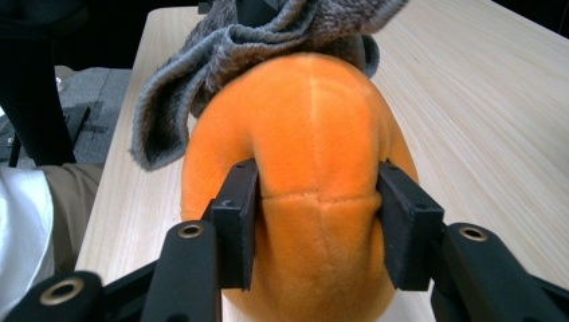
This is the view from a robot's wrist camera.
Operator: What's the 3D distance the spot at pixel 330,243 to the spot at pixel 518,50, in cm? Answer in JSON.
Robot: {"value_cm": 47.5}
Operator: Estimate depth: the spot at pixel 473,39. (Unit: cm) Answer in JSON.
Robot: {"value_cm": 41.5}
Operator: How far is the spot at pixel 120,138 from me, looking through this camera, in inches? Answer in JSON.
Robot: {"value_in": 10.2}
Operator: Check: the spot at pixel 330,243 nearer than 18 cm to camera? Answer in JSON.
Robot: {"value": true}
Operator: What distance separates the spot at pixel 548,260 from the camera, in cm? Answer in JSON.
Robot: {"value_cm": 18.7}
